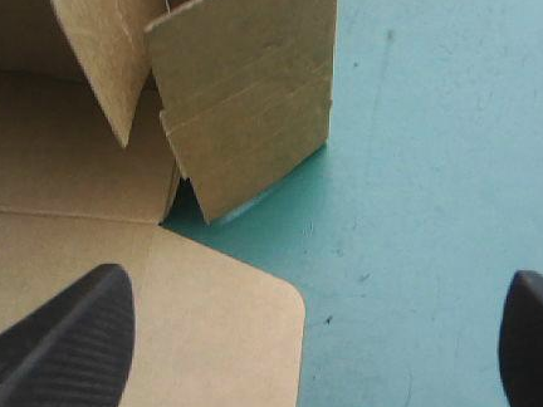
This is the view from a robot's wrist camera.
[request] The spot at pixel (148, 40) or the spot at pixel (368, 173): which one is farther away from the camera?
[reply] spot at pixel (368, 173)
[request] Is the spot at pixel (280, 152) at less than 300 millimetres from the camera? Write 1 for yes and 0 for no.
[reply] 0
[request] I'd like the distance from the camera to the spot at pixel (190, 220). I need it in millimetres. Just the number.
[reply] 403
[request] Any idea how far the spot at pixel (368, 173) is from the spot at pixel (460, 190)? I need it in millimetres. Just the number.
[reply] 61
